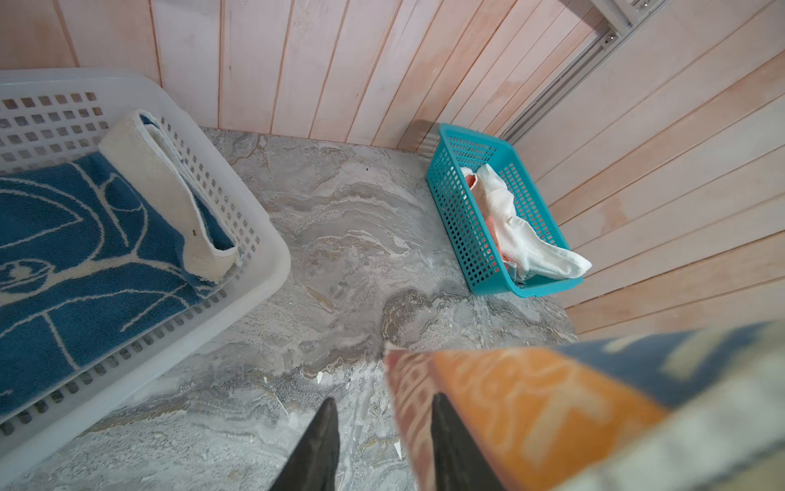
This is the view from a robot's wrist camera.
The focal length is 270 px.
> Suppose the white plastic basket at (x=61, y=108) gets bumped leftward in the photo. Does that move it toward the centre?
no
> Is a rightward sweep from the image centre the one that risks meeting the white plastic basket at (x=61, y=108)?
no
